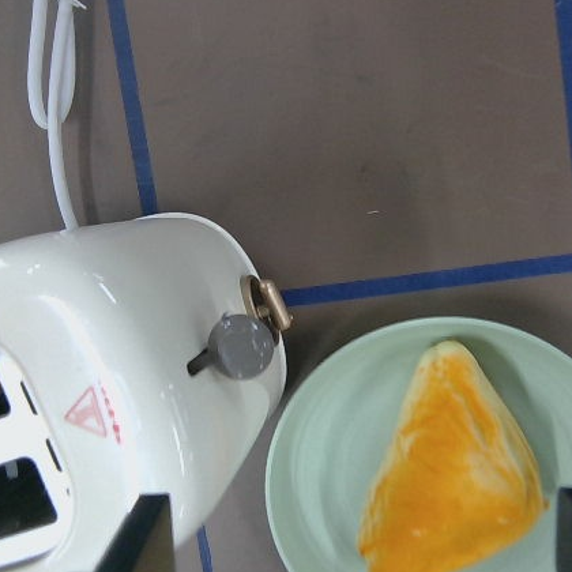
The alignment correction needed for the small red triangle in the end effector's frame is 9 cm to the left and 1 cm up.
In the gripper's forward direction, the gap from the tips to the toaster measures 6 cm.
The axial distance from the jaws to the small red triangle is 5 cm.
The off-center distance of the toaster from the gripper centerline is 10 cm to the left.
